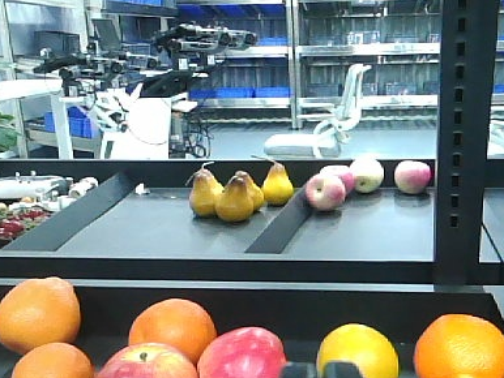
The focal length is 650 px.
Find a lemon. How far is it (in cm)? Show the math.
Pixel: (359, 344)
Edge pixels: (322, 340), (398, 374)
Span in pixels = √((398 - 322)² + (374 - 340)²) = 83 px
Actual span ≈ 8.2 cm
Distance = focal length · actual span / span in pixels = 650 · 8.2 / 83 = 64.2 cm
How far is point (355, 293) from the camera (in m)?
0.774
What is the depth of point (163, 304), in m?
0.698
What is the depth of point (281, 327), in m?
0.798
